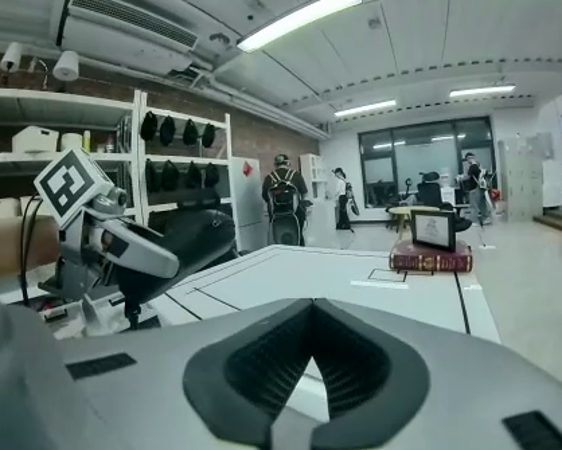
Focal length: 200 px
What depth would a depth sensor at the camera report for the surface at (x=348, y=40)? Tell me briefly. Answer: The distance from the camera to the surface at (x=348, y=40) is 1.86 metres.
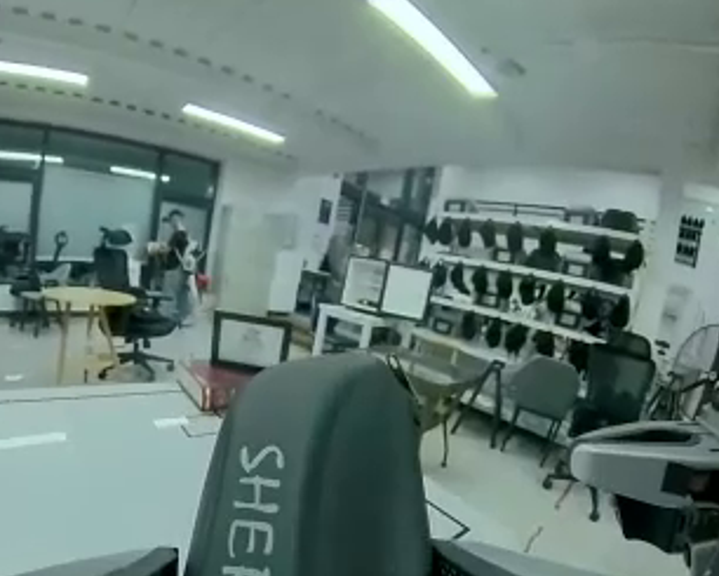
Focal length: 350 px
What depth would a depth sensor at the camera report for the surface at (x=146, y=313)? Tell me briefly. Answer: The distance from the camera to the surface at (x=146, y=313) is 2.59 metres.
